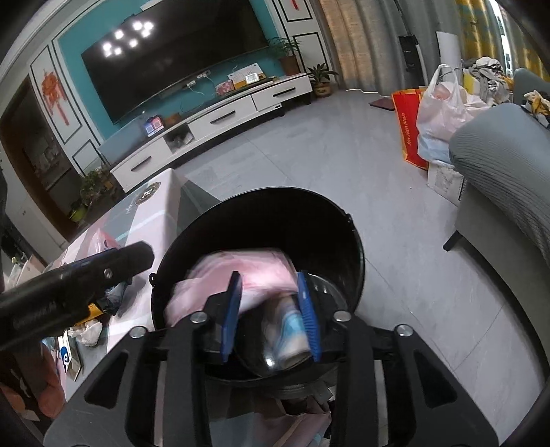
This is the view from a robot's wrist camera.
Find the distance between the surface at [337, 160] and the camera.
About 103.3 cm.
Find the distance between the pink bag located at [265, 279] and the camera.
About 19.5 cm.
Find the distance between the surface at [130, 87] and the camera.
About 130.5 cm.
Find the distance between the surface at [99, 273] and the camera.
About 8.2 cm.
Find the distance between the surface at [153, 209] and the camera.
About 36.5 cm.
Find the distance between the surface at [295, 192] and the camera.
About 24.5 cm.
